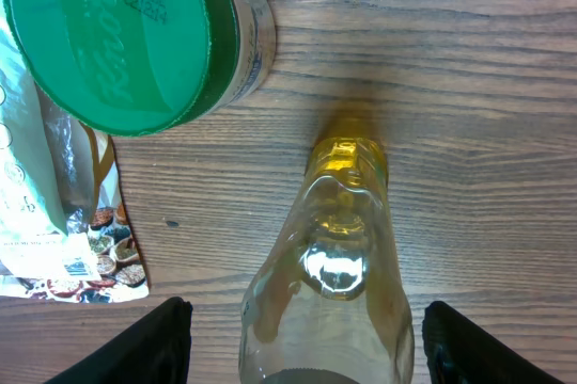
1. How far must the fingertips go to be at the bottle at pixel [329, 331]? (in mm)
19 mm
